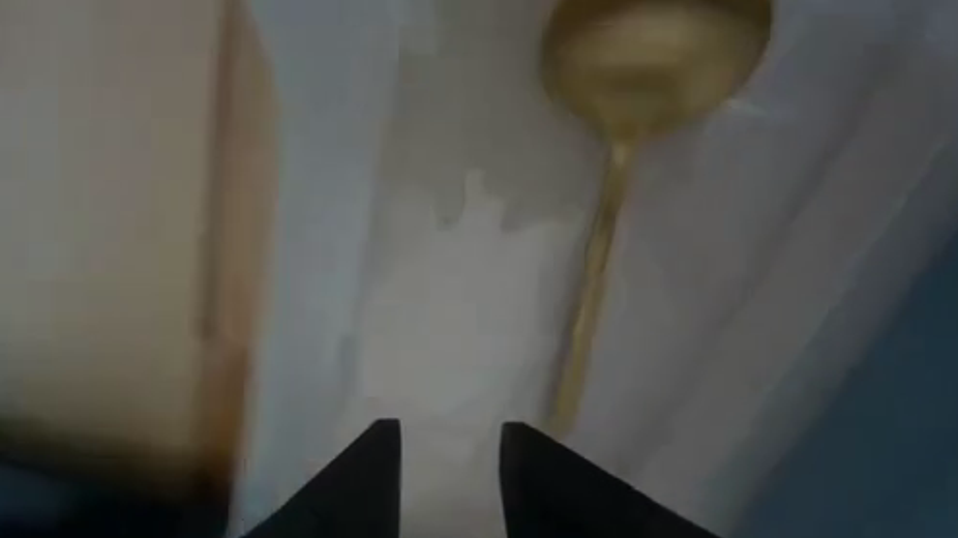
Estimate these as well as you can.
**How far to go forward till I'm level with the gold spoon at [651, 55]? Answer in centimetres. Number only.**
4.1

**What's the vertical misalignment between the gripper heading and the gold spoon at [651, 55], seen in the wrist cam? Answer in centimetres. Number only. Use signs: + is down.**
-6.8

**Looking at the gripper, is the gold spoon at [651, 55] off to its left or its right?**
right

